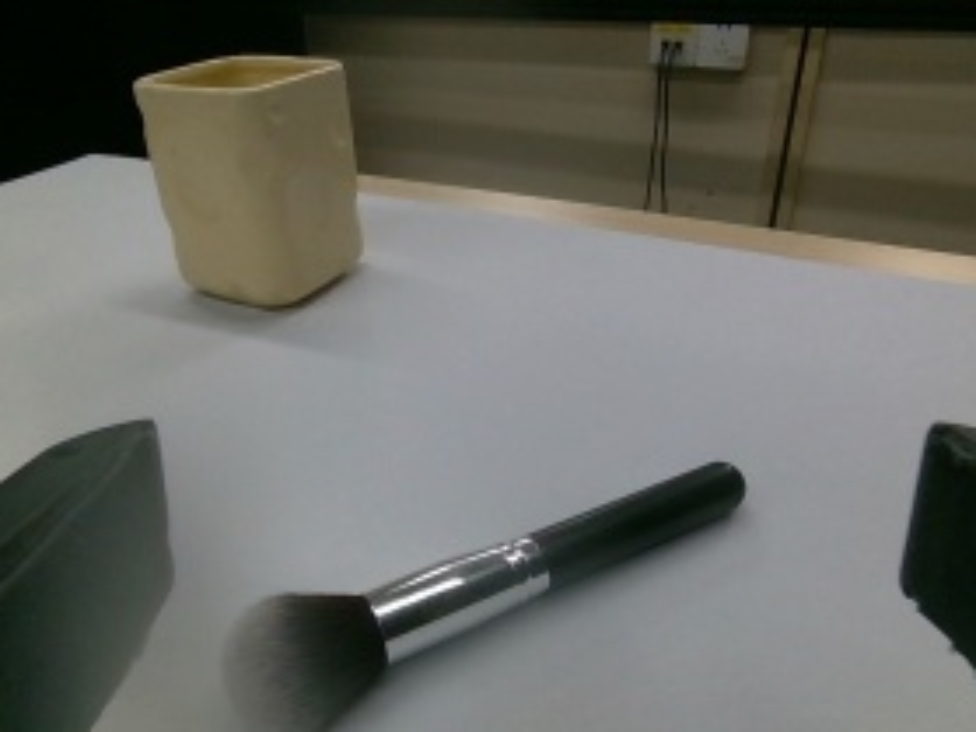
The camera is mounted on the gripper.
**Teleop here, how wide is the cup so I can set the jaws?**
0.096 meters

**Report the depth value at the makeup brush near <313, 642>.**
0.183 meters

